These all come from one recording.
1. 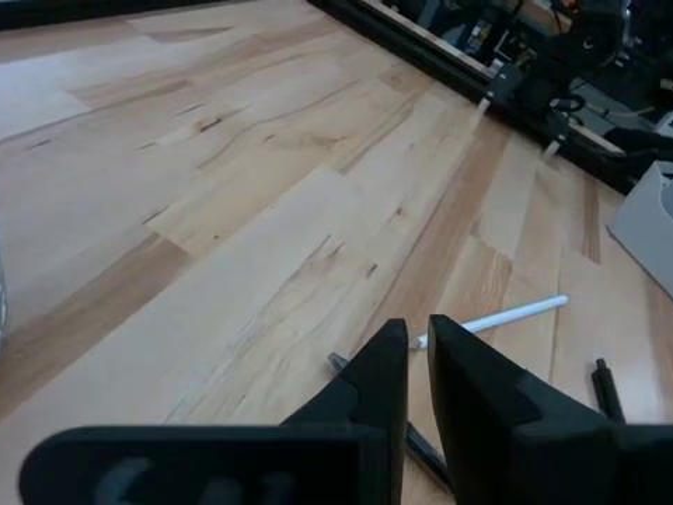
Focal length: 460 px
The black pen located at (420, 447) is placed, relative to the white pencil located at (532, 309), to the left in this shot.
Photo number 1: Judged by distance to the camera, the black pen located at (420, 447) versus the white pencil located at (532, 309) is closer.
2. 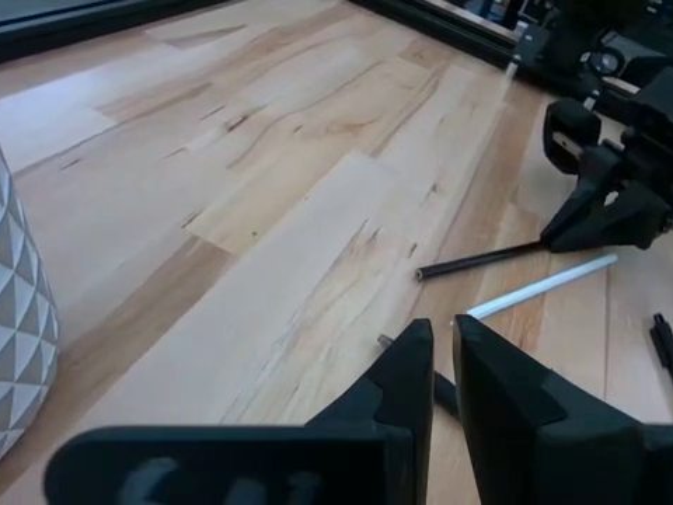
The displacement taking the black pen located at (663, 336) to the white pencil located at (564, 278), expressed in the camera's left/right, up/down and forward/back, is 6.1 centimeters to the left, 3.8 centimeters up and 1.8 centimeters forward.
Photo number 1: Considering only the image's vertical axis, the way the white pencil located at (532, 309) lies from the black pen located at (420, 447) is up.
